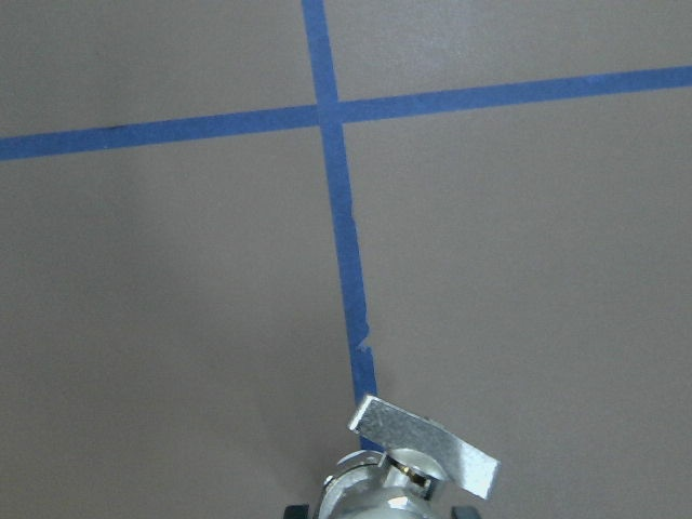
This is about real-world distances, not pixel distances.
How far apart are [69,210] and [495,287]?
0.624ft

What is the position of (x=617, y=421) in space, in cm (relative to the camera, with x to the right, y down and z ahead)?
(12.1, 7.1, 22.3)

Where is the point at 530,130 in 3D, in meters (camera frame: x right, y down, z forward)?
(0.085, -0.061, 0.232)

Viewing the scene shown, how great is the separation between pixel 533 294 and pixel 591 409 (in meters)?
0.057

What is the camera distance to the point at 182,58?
22.6 cm

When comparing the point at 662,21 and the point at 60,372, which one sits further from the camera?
the point at 662,21

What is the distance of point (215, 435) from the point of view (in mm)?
213

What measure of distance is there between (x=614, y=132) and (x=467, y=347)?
0.401ft

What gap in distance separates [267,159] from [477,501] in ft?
0.576

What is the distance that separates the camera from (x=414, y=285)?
0.732 feet

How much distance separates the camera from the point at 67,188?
21.9cm

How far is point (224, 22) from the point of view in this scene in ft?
0.748

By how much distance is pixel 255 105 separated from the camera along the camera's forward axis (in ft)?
0.741

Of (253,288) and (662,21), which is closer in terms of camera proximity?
(253,288)

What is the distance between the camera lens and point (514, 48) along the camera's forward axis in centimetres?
23.4

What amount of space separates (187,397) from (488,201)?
0.158m

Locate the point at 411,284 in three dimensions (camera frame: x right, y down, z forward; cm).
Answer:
(2.9, 1.0, 22.3)

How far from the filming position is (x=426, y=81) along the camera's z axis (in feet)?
0.758

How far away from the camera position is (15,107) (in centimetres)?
22.0

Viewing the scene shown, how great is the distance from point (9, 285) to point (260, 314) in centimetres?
10.8
